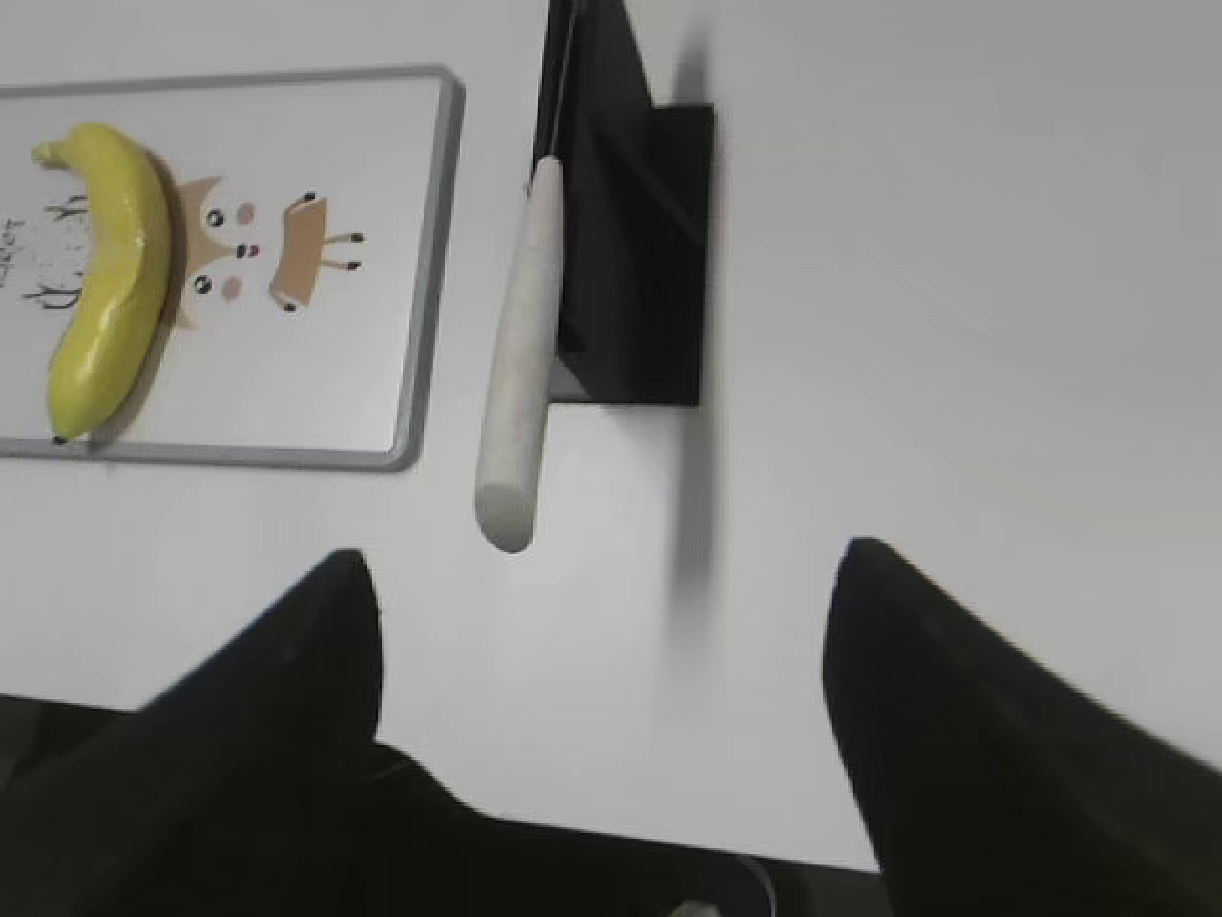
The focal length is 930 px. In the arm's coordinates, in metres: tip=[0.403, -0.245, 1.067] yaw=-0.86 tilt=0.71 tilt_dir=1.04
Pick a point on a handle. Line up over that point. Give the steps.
Handle: pixel (516, 415)
Where the gripper would land: (777, 639)
Offset right in the image ~ -0.063 m
Offset up in the image ~ 0.065 m
Image right, in the arm's axes = (cos(yaw), sin(yaw)) = (cos(-0.86), sin(-0.86)) = (0.652, -0.758)
Image up, in the arm's axes = (-sin(yaw), cos(yaw)) = (0.758, 0.652)
Move = offset right * image right + offset up * image up = -0.063 * (0.652, -0.758) + 0.065 * (0.758, 0.652) = (0.008, 0.090) m
New position = tip + move = (0.403, -0.245) + (0.008, 0.090) = (0.411, -0.155) m
Distance to move = sqrt(0.008**2 + 0.090**2) = 0.090 m
Already lined up (within 0.02 m)? 0.090 >= 0.02, so no
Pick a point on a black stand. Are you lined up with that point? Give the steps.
Black stand: pixel (638, 161)
Where the gripper would land: (777, 639)
Offset right in the image ~ -0.040 m
Offset up in the image ~ 0.188 m
Image right, in the arm's axes = (cos(yaw), sin(yaw)) = (cos(-0.86), sin(-0.86)) = (0.652, -0.758)
Image up, in the arm's axes = (-sin(yaw), cos(yaw)) = (0.758, 0.652)
Move = offset right * image right + offset up * image up = -0.040 * (0.652, -0.758) + 0.188 * (0.758, 0.652) = (0.116, 0.153) m
New position = tip + move = (0.403, -0.245) + (0.116, 0.153) = (0.519, -0.092) m
Distance to move = sqrt(0.116**2 + 0.153**2) = 0.192 m
Lined up (within 0.02 m)? 0.192 >= 0.02, so no
